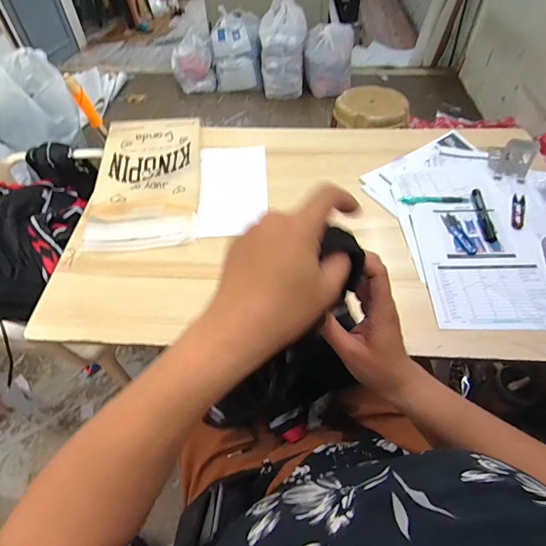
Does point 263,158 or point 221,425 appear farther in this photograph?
point 263,158

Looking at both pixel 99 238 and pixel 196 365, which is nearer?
pixel 196 365

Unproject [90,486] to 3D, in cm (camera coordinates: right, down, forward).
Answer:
(-11.6, 13.5, 22.4)

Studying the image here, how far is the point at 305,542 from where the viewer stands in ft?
0.713

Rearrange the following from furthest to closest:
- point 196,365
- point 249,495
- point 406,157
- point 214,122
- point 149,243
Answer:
point 214,122
point 406,157
point 149,243
point 249,495
point 196,365

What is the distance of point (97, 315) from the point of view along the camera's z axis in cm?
60.9

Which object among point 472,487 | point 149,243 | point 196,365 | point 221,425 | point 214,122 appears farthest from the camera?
point 214,122

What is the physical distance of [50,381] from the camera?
119.8 cm

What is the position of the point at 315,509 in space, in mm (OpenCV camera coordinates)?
(29, 163, 244)

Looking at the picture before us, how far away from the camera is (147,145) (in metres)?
0.862

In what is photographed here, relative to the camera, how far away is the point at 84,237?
0.697 meters

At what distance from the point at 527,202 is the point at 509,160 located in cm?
12.4

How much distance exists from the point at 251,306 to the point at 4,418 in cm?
133.6

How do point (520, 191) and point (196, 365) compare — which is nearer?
point (196, 365)

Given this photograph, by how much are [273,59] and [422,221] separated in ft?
7.359

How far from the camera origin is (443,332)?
0.561 m

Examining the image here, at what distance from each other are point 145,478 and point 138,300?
1.406ft

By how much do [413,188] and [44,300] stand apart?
73.9 cm

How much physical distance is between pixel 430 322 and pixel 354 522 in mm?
405

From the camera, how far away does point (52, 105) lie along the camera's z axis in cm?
183.4

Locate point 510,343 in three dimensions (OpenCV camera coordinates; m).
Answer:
(0.362, 0.107, 0.539)

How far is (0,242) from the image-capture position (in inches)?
29.91

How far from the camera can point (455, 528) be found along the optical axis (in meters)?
0.220
